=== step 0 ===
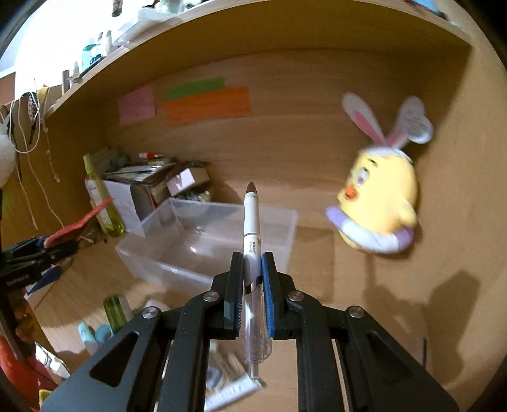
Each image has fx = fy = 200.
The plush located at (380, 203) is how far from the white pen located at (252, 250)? About 21.7 cm.
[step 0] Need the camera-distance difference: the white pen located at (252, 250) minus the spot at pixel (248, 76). About -19.6 cm.
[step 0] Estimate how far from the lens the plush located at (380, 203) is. About 23.3 cm.
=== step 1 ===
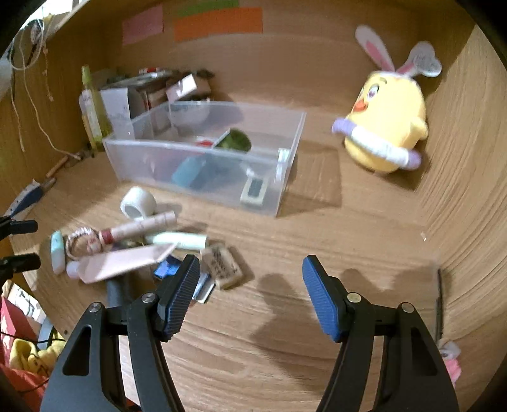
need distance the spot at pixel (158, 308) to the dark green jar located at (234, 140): About 22.5 cm.
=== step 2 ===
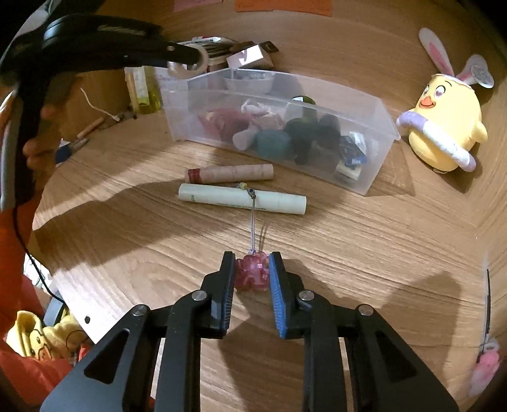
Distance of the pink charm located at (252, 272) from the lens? About 11.7 cm.
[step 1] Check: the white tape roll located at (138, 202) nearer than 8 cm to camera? No.
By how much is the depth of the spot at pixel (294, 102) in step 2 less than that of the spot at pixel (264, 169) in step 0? 27.3 cm.
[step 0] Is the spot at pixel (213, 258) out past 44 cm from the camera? No.
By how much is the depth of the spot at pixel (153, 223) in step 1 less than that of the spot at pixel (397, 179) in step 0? 4.4 cm.
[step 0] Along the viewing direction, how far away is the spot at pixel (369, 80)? About 25.4 cm.
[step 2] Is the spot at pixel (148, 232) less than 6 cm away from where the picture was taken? No.
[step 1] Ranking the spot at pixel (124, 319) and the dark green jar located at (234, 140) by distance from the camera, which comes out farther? The dark green jar located at (234, 140).
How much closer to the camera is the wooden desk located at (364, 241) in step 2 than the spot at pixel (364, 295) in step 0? 9.3 cm.
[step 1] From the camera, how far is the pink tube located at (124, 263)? About 12.4 cm.
